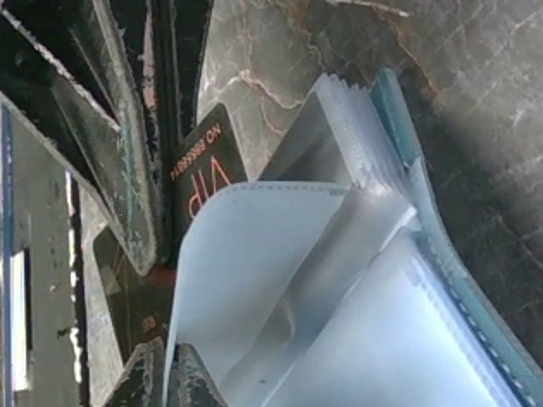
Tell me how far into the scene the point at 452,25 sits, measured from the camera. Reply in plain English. The point at 452,25 sits about 20.3 cm away.
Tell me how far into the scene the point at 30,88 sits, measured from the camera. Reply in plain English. The point at 30,88 sits about 21.0 cm away.
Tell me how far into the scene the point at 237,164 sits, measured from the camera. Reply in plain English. The point at 237,164 sits about 16.4 cm away.
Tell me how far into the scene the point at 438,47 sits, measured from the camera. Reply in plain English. The point at 438,47 sits about 20.5 cm away.
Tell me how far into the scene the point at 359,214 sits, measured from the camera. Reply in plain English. The point at 359,214 sits about 14.2 cm away.
